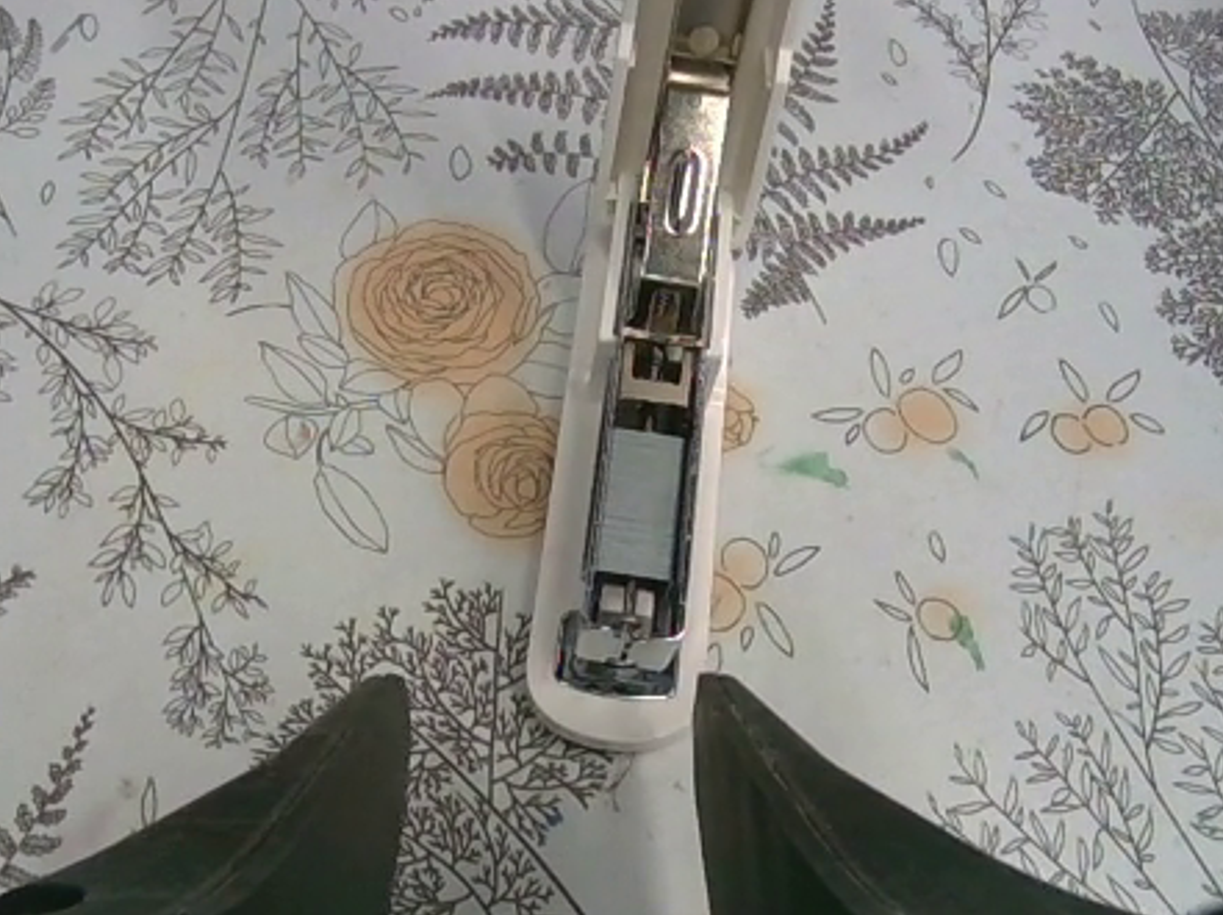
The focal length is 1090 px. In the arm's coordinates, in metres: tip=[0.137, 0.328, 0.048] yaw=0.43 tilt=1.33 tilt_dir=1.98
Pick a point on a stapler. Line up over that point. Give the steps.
Stapler: at (708, 34)
Where the gripper would land: (534, 768)
Gap right in the image ≈ 0.023 m
Gap up in the image ≈ 0.106 m
Image right, in the arm's axes = (cos(yaw), sin(yaw)) = (cos(0.43), sin(0.43)) = (0.909, 0.417)
Image up, in the arm's axes = (-sin(yaw), cos(yaw)) = (-0.417, 0.909)
Move = gap right · image right + gap up · image up = 0.023 · (0.909, 0.417) + 0.106 · (-0.417, 0.909) = (-0.023, 0.106) m
New position = tip + move = (0.137, 0.328) + (-0.023, 0.106) = (0.114, 0.434) m
Distance to move = √((-0.023)² + 0.106²) = 0.108 m
Already lined up (within 0.02 m)? 0.108 ≥ 0.02, so no
